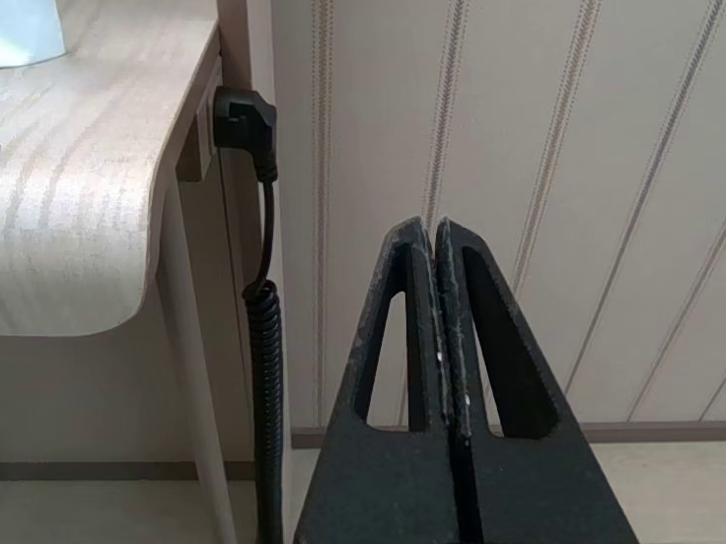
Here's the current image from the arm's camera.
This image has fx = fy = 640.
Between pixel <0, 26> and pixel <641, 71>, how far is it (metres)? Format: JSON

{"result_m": 0.485}

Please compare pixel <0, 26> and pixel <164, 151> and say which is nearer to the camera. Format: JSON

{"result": "pixel <164, 151>"}

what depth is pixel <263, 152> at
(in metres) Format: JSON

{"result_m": 0.380}

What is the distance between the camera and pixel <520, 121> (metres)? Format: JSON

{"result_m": 0.580}

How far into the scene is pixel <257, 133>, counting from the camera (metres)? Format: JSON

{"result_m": 0.373}

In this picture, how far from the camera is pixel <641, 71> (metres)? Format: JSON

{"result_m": 0.544}

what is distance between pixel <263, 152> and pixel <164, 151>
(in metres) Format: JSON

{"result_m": 0.125}

